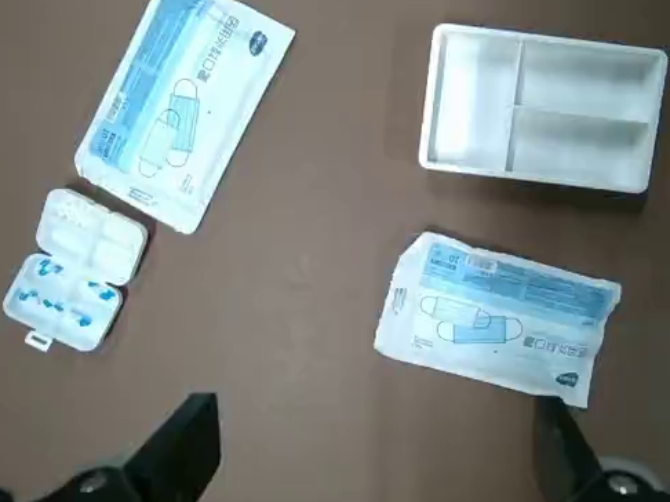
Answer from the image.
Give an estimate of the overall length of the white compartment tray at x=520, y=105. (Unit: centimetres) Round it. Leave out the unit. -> 24
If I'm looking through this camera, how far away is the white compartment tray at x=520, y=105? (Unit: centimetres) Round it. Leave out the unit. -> 56
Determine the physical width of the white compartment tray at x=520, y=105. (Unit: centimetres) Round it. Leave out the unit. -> 14
